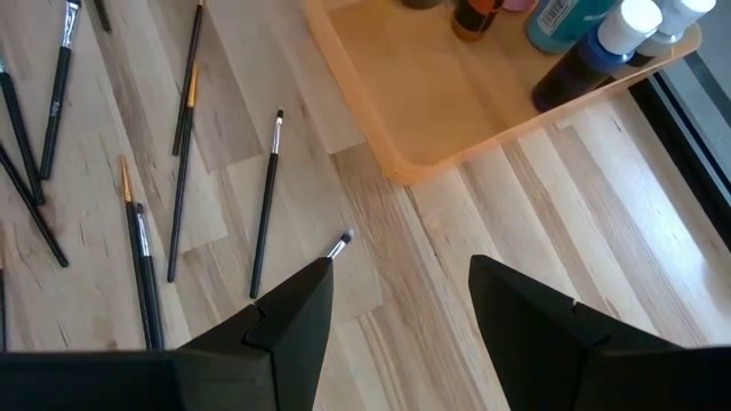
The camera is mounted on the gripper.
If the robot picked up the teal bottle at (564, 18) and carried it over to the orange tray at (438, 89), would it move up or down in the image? down
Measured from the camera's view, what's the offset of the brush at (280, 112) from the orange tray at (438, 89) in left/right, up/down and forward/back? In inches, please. 5.0 inches to the left / 1.0 inches down / 0.9 inches back
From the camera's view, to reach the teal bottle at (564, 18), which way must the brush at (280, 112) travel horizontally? right
